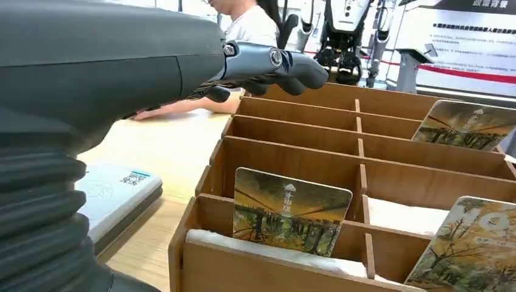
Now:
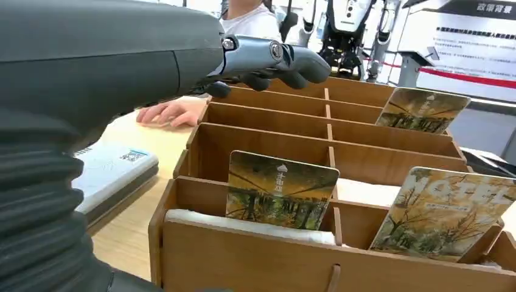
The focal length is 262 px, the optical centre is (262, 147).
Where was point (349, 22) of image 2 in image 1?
[348, 22]
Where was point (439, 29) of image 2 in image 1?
[435, 25]
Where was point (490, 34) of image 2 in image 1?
[487, 29]
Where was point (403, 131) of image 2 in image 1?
[445, 147]
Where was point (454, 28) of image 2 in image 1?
[451, 24]
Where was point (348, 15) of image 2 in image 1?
[347, 14]
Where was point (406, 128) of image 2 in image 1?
[449, 144]
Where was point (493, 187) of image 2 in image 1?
out of view
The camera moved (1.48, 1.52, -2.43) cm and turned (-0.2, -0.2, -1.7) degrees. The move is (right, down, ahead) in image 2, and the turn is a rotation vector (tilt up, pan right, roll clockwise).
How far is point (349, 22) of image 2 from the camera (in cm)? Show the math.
Match in image 1: (348, 22)
Lens distortion: small
Without the rotation = (348, 22) rotated by (0.2, 0.2, 1.7) degrees = (353, 23)
Parallax in x = 353 − 349 = 4 px, too small to triangulate
Estimated depth ≈ 164.3 cm
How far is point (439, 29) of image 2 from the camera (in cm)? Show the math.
Match in image 1: (435, 25)
Lens distortion: small
Without the rotation = (435, 25) rotated by (0.2, 0.2, 1.7) degrees = (440, 29)
Parallax in x = 440 − 439 = 1 px, too small to triangulate
Estimated depth ≈ 383.0 cm
